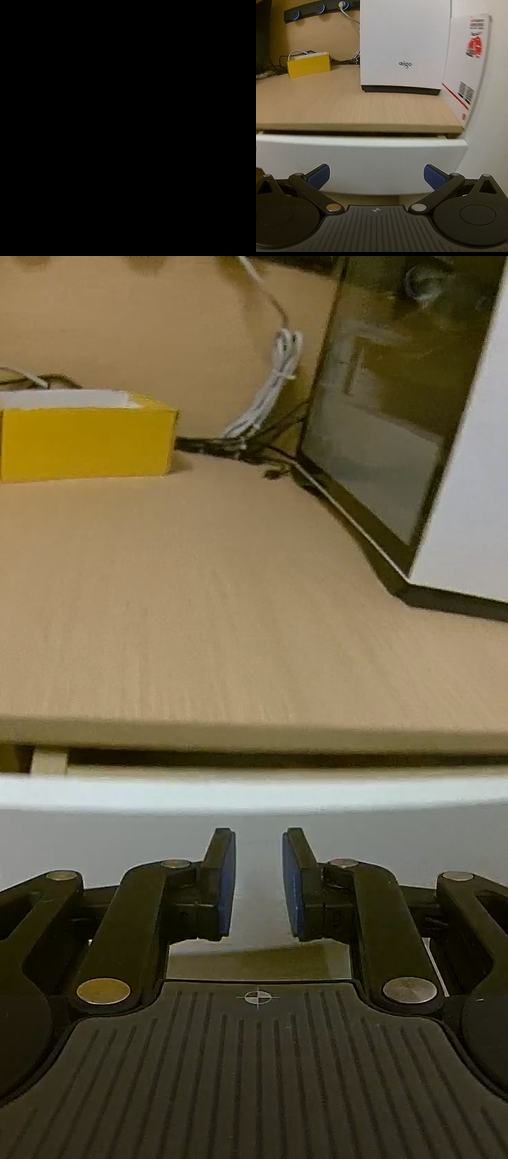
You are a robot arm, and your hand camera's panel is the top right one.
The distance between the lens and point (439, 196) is 2.5 in.
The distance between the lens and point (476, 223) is 1.5 in.
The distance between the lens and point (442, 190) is 2.8 in.
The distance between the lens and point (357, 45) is 25.1 in.
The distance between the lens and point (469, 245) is 1.2 in.
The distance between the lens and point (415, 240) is 1.5 in.
